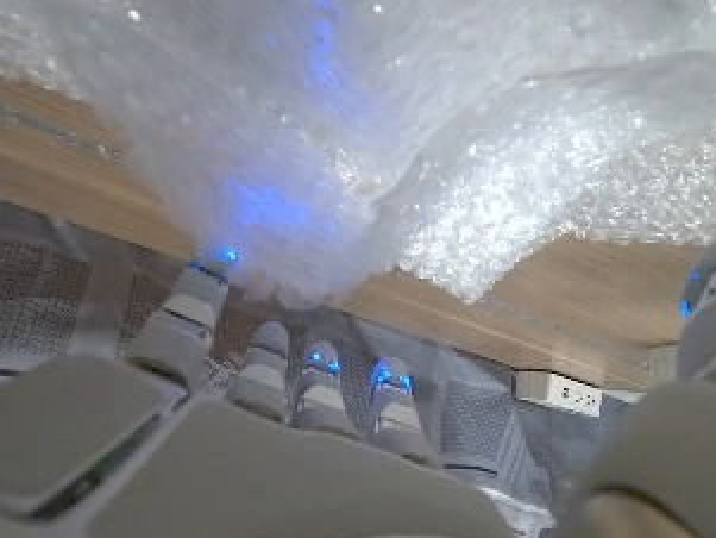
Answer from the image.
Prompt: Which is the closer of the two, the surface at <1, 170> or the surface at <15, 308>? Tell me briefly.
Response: The surface at <1, 170>, by the look of it.

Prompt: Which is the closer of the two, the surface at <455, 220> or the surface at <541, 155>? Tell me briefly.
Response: The surface at <541, 155>, by the look of it.

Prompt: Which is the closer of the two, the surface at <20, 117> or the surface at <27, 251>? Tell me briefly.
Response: The surface at <20, 117>, by the look of it.

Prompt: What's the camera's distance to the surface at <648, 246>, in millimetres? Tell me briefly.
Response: It's roughly 295 millimeters from the lens.

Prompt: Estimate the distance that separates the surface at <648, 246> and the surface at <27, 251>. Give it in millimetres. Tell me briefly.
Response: Somewhere around 551 millimeters.

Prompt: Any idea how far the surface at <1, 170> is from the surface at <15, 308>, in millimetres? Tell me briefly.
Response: I get 134 millimeters.

